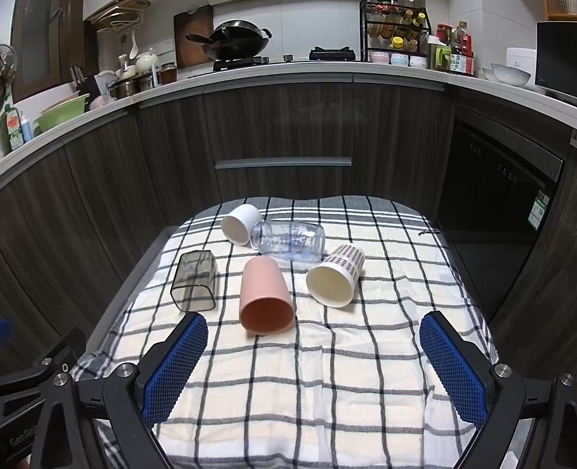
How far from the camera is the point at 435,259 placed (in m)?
0.440

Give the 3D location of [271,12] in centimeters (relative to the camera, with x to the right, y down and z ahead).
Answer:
(-13.5, -126.2, 111.6)

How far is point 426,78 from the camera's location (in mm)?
752

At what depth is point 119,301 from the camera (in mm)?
1000

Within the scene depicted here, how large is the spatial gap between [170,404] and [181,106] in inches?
45.92

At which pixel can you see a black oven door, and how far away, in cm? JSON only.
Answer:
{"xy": [499, 184], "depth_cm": 55.1}

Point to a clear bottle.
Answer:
[290, 241]

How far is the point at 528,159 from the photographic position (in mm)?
406

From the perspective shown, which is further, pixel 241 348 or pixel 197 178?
pixel 197 178

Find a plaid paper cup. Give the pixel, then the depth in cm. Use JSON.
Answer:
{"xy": [336, 275], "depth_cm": 35.7}

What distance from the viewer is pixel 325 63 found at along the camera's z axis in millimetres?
797

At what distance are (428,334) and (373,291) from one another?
31.8cm

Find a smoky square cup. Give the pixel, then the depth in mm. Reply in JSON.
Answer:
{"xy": [195, 281], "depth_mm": 405}

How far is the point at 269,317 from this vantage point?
0.360 m

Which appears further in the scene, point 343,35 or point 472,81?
point 343,35

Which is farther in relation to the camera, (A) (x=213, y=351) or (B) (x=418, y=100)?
(B) (x=418, y=100)

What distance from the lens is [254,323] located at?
1.149ft

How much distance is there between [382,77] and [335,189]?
508mm

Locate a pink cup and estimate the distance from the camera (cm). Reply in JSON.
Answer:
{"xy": [265, 296], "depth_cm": 31.8}

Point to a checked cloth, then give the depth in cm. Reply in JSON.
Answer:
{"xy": [309, 374], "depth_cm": 29.6}

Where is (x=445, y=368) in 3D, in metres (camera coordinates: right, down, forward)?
(0.057, 0.050, 0.076)

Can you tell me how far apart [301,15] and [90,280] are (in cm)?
165.5

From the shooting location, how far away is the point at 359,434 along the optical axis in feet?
0.731
